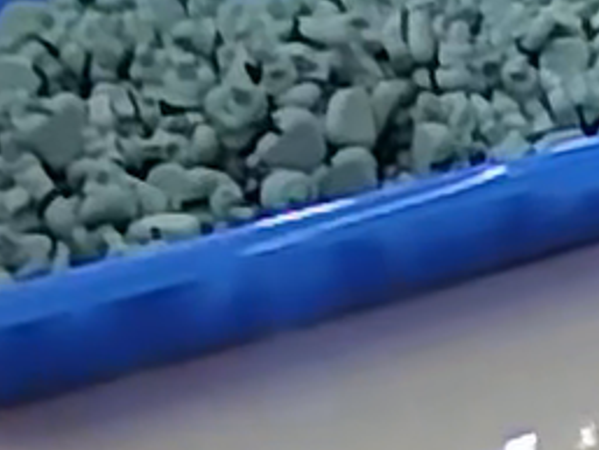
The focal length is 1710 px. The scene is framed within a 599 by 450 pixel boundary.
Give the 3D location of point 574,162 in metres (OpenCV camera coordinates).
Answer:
(0.050, -0.012, 0.310)

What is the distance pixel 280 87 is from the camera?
32.1 cm

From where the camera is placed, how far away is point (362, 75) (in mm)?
332

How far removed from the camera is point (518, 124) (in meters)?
0.329

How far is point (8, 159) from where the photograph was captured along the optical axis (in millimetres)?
301

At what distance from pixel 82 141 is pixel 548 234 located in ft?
0.287

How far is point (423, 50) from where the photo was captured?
0.333 m

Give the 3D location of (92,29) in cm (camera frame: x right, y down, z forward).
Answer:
(-4.2, -3.9, 35.4)

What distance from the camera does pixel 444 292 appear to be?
12.19 inches

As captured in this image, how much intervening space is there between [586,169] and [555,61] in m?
0.045

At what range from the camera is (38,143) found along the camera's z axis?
1.010 feet

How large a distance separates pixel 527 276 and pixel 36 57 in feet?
0.353

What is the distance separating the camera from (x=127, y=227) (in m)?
0.294

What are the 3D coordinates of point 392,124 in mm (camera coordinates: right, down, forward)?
(18, -19, 331)

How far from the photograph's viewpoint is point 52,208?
284 millimetres
